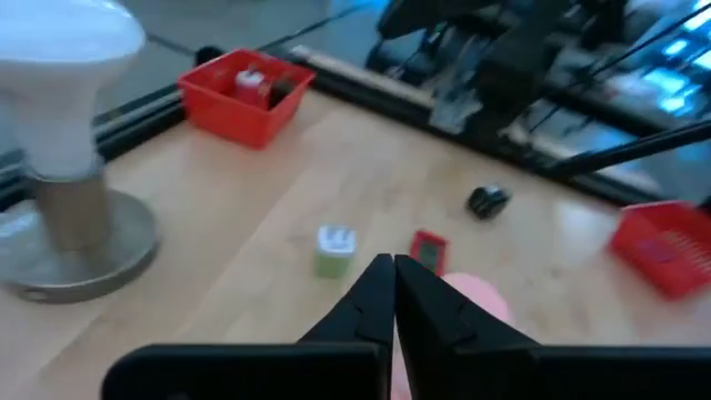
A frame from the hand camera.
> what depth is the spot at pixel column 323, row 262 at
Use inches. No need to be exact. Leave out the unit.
12
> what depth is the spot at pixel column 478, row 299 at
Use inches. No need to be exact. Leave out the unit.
8
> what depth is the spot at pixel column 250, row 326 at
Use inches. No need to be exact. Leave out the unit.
10
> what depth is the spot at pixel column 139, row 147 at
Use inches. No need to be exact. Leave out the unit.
15
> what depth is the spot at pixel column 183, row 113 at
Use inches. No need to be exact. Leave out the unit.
17
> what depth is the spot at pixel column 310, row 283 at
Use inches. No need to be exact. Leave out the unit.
12
